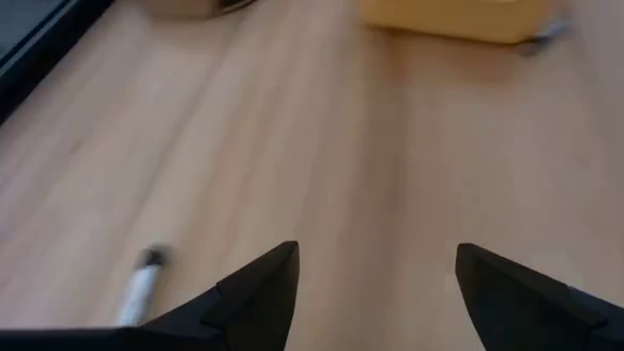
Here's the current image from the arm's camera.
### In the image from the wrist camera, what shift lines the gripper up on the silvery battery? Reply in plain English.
For a straight-on approach to the silvery battery, shift the end effector 10.8 centimeters to the left and 4.2 centimeters down.

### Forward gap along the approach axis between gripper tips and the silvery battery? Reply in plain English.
The remaining forward travel before the fingers are even with the silvery battery is 4.3 centimeters.

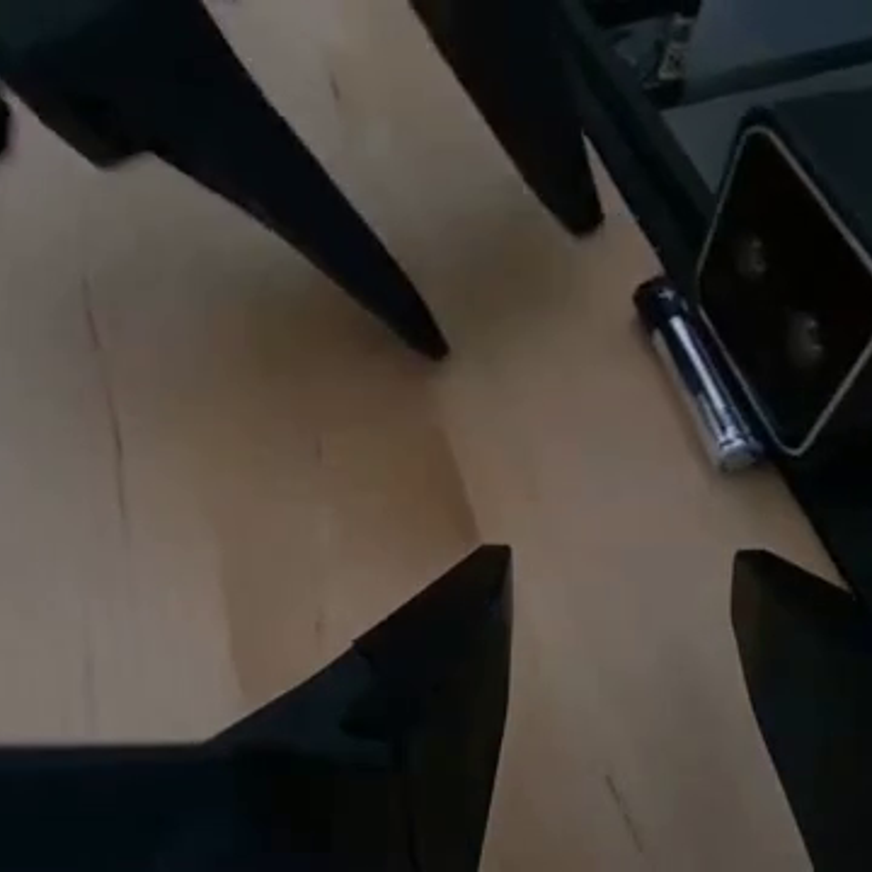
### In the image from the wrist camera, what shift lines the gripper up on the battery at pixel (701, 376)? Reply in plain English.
For a straight-on approach to the battery at pixel (701, 376), shift the end effector 1.9 centimeters to the right and 1.5 centimeters up.

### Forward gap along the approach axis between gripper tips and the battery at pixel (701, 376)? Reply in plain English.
The remaining forward travel before the fingers are even with the battery at pixel (701, 376) is 5.2 centimeters.

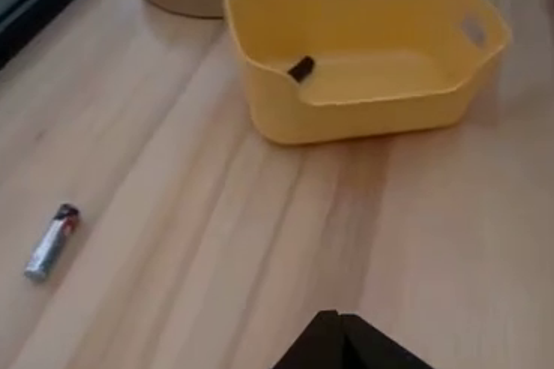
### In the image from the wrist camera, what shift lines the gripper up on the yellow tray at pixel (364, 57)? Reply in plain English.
For a straight-on approach to the yellow tray at pixel (364, 57), shift the end effector 4.0 centimeters to the right and 6.6 centimeters up.

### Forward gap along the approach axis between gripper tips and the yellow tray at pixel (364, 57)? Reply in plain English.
The remaining forward travel before the fingers are even with the yellow tray at pixel (364, 57) is 27.5 centimeters.

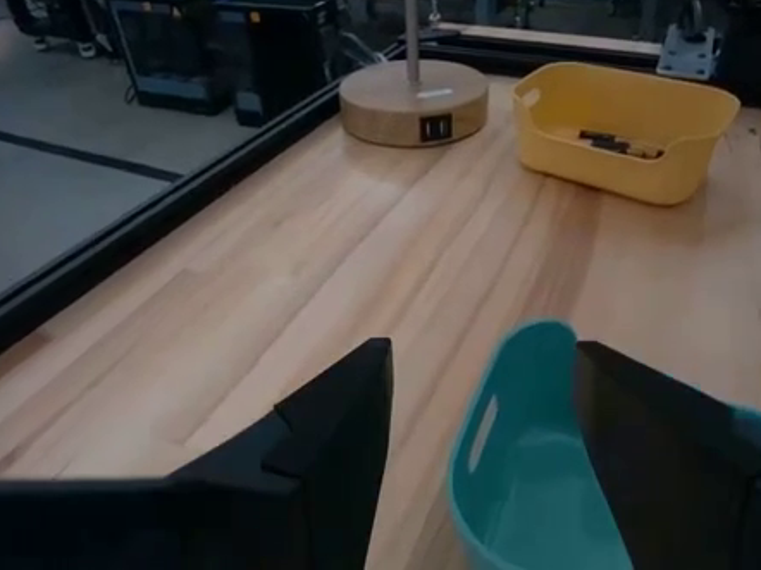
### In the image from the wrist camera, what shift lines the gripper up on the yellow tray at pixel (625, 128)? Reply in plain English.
For a straight-on approach to the yellow tray, shift the end effector 15.5 centimeters to the right and 0.4 centimeters up.

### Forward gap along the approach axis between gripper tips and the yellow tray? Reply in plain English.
The remaining forward travel before the fingers are even with the yellow tray is 38.7 centimeters.

